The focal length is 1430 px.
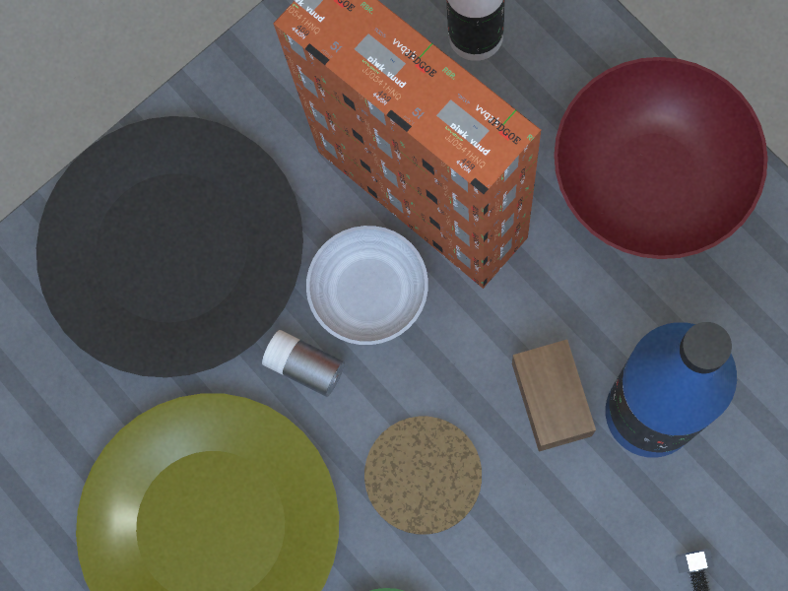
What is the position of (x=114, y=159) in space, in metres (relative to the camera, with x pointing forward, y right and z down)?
(1.247, -0.243, -0.119)

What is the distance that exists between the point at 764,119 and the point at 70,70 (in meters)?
1.100

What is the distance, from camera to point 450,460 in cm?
118.0

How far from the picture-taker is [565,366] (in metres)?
1.152

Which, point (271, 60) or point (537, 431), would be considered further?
point (271, 60)

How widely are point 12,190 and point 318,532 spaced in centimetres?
127.3

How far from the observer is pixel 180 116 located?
124.9 cm

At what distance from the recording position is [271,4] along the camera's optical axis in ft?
4.206

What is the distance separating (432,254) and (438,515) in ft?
0.726

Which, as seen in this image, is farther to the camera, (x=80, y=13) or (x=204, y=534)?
(x=80, y=13)

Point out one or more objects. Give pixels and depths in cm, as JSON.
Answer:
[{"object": "bowl", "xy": [660, 158], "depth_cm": 122.6}, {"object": "box", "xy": [414, 129], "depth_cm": 95.2}]

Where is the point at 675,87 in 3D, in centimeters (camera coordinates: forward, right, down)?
(121.8, 23.9, -17.7)

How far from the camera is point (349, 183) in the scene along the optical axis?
124.1 cm

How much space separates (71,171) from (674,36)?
127.2 centimetres

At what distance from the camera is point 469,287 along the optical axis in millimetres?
1215

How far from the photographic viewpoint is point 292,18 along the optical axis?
974mm

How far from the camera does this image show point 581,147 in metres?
1.218

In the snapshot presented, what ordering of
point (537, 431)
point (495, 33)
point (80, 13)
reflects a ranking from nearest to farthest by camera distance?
point (537, 431) < point (495, 33) < point (80, 13)
